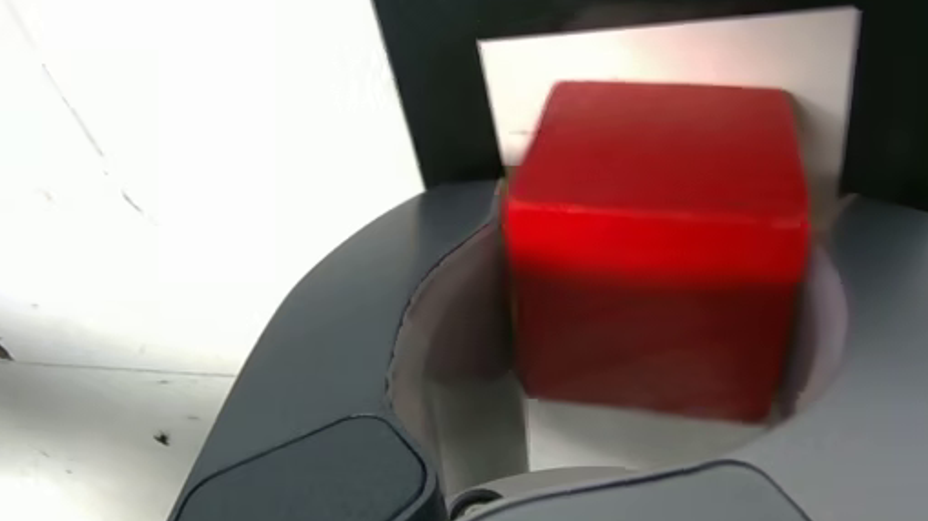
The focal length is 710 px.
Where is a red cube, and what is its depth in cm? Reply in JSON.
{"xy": [657, 199], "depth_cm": 9.4}
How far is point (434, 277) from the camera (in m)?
0.094
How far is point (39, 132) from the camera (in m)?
0.164
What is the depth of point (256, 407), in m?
0.079
